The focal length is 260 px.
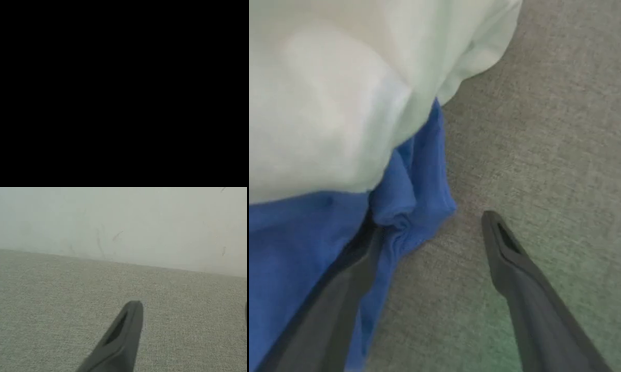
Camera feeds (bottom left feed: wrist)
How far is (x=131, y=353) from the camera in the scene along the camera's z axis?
0.089 m

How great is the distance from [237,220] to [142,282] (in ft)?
0.876

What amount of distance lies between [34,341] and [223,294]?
0.734ft

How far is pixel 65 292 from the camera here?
351 mm

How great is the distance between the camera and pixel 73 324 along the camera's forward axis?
0.961 feet

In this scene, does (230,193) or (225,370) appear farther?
(230,193)

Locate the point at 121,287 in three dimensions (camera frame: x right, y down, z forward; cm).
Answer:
(-0.1, 1.1, 36.1)

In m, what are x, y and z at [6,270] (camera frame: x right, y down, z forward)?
(-0.148, -0.012, 0.401)

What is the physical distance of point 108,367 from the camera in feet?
0.261

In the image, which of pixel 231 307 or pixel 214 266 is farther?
pixel 214 266

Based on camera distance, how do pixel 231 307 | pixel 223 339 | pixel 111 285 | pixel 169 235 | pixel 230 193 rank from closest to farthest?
pixel 223 339 < pixel 231 307 < pixel 111 285 < pixel 230 193 < pixel 169 235

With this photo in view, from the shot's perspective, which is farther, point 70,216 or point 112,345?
point 70,216

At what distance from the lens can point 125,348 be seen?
0.278ft

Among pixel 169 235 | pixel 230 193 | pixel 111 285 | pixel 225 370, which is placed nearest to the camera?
pixel 225 370

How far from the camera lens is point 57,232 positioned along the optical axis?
59.6cm

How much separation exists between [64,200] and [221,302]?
14.74 inches

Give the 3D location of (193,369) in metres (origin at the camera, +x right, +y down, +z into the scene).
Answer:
(0.061, 0.080, 0.233)

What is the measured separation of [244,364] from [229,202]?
357 mm

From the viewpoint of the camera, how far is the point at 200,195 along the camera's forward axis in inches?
19.50

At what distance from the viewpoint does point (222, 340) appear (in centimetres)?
26.4

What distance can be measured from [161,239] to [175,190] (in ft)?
0.350

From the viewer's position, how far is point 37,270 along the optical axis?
0.403 metres

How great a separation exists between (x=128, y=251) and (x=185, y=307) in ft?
0.953
